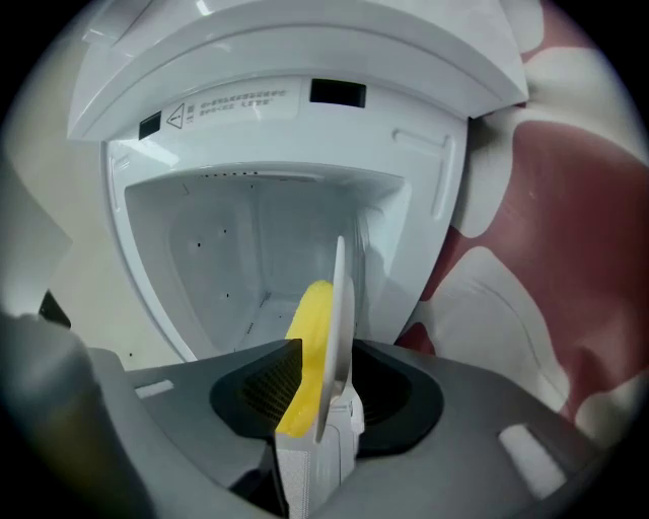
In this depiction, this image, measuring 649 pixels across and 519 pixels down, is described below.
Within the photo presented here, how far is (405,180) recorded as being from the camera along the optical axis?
0.061 meters

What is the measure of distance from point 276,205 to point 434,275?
11.67 inches

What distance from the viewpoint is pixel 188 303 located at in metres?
0.131

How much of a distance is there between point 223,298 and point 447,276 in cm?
27.4

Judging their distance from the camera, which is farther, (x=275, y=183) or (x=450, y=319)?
(x=275, y=183)

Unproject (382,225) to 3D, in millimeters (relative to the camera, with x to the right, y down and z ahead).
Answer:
(37, -25, 94)

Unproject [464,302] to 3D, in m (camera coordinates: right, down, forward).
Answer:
(0.081, 0.023, 0.069)

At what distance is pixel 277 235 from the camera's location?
1.077 ft

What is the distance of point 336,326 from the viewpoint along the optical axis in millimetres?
76

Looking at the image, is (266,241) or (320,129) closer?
(320,129)

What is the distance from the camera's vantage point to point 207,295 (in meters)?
0.169

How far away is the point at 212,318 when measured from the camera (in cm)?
17.9

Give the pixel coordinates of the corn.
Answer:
(308, 325)

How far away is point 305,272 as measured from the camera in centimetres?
38.2

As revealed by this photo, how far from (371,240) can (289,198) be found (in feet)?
0.783

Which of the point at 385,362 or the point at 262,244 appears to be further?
the point at 262,244

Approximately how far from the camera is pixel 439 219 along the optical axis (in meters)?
0.068

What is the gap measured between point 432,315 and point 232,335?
11.42 inches

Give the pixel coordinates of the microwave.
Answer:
(284,112)
